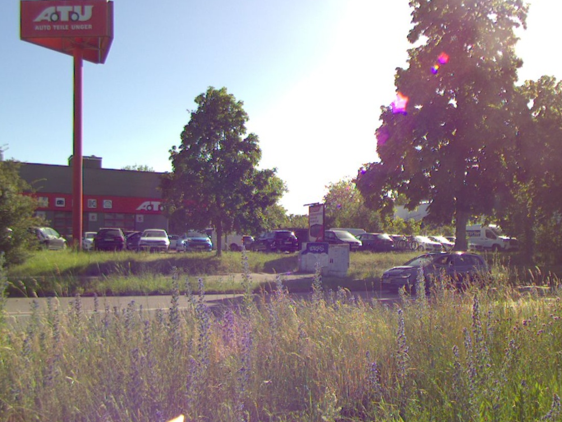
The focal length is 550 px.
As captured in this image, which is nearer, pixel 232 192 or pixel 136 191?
pixel 232 192

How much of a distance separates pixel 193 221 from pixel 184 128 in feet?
17.5

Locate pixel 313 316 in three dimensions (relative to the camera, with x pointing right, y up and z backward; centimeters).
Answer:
(30, -91, -496)

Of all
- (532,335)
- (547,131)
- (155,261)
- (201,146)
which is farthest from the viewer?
(547,131)

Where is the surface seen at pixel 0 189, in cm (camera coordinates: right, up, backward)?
(-1255, 86, -2556)

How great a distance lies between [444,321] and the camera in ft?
16.5

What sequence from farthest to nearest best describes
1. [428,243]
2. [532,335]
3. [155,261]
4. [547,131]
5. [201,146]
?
[428,243], [547,131], [201,146], [155,261], [532,335]

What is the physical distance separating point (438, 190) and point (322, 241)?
22.5 ft

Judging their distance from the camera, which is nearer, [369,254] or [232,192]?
[232,192]

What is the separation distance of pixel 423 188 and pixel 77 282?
1872cm

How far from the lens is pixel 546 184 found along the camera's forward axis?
3302 cm

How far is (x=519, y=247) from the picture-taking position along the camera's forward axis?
4345 cm

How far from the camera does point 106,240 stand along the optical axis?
31.4 m

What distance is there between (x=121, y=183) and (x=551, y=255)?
39321 millimetres

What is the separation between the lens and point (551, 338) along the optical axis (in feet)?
17.9

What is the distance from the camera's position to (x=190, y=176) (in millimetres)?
32128

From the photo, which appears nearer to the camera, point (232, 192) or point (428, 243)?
point (232, 192)

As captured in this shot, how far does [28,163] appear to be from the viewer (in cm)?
5174

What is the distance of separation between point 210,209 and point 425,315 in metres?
24.1

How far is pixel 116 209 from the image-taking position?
63996 millimetres

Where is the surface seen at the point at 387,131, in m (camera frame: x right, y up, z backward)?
(5.86, 4.20, -30.31)

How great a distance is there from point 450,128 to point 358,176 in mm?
6302

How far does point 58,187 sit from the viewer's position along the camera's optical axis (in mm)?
52765
